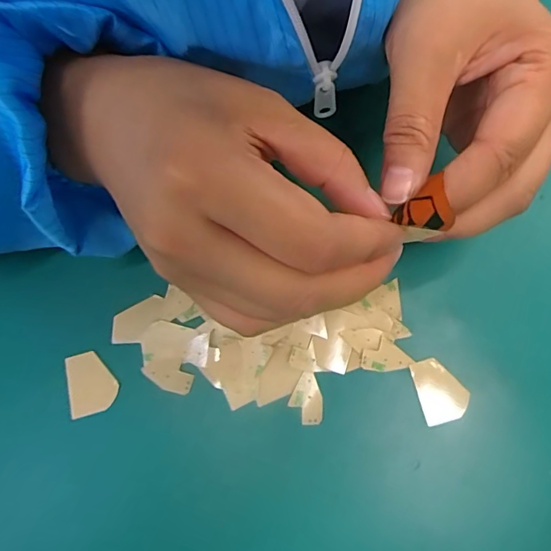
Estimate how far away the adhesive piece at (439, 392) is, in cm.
22.6
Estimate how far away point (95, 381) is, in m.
0.231
